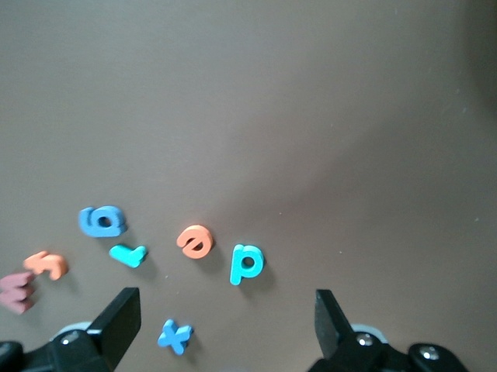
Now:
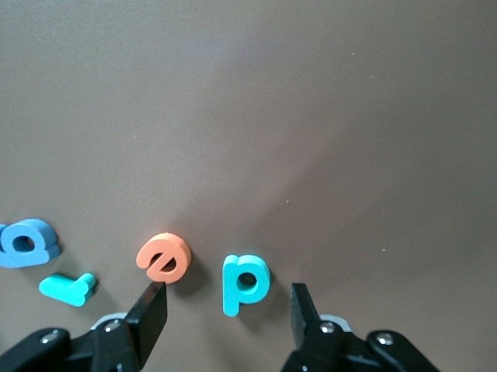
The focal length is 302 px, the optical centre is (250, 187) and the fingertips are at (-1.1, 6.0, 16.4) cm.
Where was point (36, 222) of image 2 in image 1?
[114, 209]
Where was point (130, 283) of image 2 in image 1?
[170, 255]
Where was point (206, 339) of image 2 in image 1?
[216, 299]
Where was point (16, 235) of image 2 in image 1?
[100, 215]
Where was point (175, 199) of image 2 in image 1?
[207, 204]
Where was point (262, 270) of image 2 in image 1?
[259, 256]
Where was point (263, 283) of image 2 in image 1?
[259, 265]
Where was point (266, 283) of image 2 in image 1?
[261, 265]
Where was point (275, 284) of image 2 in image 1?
[267, 266]
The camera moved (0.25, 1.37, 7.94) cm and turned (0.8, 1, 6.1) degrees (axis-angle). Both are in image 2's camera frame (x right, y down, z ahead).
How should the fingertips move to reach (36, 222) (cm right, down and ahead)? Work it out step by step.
Same point in image 1: (114, 209)
Lens distortion: small
With the camera's turn undone = (114, 209) rotated by (-0.8, -1, -6.1) degrees = (111, 228)
Shift in x = 111 - 36 = 75 px
Pixels from centre = 111 - 250 = -139 px
Depth = (focal length × move right - pixels from centre × move ahead) / shift = (302 × 0.25 - (-139) × 7.94) / 75 = (75.5 - (-1103.66)) / 75 = 1179.16 / 75 = 15.7 cm
Right of the camera ≈ -11.3 cm
Down from the camera ≈ 1.9 cm
From the fingertips = (right, down, depth) - fingertips = (-11.3, 1.9, 15.7) - (-1.1, 6.0, 16.4) = (-10.2, -4.1, -0.7) cm
Between the fingers? no
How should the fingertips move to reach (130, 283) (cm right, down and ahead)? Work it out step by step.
Same point in image 1: (170, 255)
Lens distortion: small
With the camera's turn undone = (170, 255) rotated by (-0.8, -1, -6.1) degrees = (172, 268)
Shift in x = 172 - 130 = 42 px
Pixels from centre = 172 - 250 = -78 px
Depth = (focal length × move right - pixels from centre × move ahead) / shift = (302 × 0.25 - (-78) × 7.94) / 42 = (75.5 - (-619.32)) / 42 = 694.82 / 42 = 16.5 cm
Right of the camera = (x - centre x) × depth / focal length = (130 - 250) × 16.5 / 302 = -6.6 cm
Down from the camera = (y - centre y) × depth / focal length = (283 - 187) × 16.5 / 302 = 5.2 cm
From the fingertips = (right, down, depth) - fingertips = (-6.6, 5.2, 16.5) - (-1.1, 6.0, 16.4) = (-5.5, -0.8, 0.1) cm
Between the fingers? no
